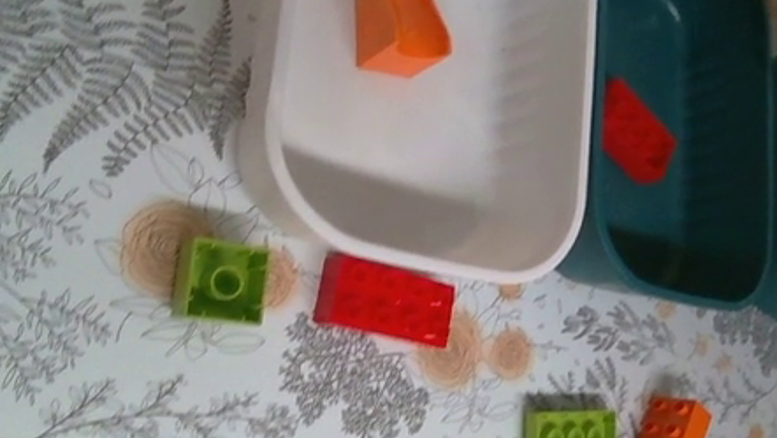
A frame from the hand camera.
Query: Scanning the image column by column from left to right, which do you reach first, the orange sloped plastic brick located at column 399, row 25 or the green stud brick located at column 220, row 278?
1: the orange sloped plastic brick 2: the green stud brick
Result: 2
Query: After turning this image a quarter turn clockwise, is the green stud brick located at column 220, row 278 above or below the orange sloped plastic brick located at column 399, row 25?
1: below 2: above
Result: 2
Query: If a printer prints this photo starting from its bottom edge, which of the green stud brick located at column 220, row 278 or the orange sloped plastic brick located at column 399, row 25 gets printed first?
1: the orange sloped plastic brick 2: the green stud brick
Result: 2
